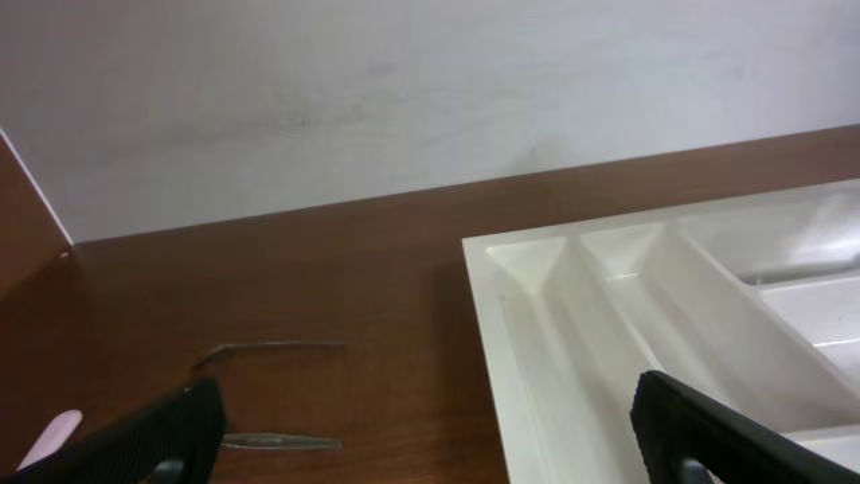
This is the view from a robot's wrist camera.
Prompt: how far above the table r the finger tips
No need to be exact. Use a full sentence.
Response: The tool tip's height over the table is 17 cm.

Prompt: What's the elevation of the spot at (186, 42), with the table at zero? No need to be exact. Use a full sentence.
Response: Relative to the table, the height of the spot at (186, 42) is 23 cm.

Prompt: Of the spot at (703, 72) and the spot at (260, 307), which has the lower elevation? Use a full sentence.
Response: Of the spot at (703, 72) and the spot at (260, 307), the spot at (260, 307) is lower.

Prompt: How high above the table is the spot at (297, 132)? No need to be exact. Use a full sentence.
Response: Relative to the table, the height of the spot at (297, 132) is 11 cm.

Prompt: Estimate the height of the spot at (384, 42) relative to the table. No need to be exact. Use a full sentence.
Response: Measured up from the table, the spot at (384, 42) is at 20 cm.

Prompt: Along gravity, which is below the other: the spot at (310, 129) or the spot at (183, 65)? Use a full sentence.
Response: The one that's lower is the spot at (310, 129).

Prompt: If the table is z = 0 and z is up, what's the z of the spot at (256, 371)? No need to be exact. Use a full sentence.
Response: The spot at (256, 371) is 0 cm above the table.

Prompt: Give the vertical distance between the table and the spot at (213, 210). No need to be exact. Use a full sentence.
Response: Relative to the table, the height of the spot at (213, 210) is 2 cm.

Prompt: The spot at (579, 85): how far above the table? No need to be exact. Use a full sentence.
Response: Relative to the table, the height of the spot at (579, 85) is 11 cm.

